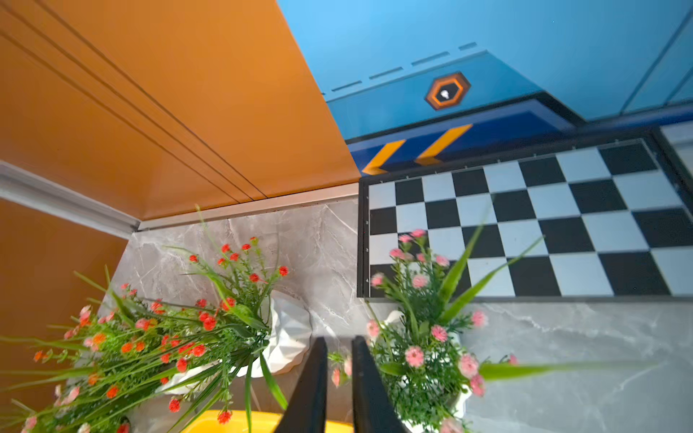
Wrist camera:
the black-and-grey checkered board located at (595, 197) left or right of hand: Right.
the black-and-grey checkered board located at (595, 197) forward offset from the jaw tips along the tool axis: 16.0 centimeters.
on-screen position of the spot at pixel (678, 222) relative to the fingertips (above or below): Above.
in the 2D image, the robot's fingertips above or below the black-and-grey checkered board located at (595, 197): Below.
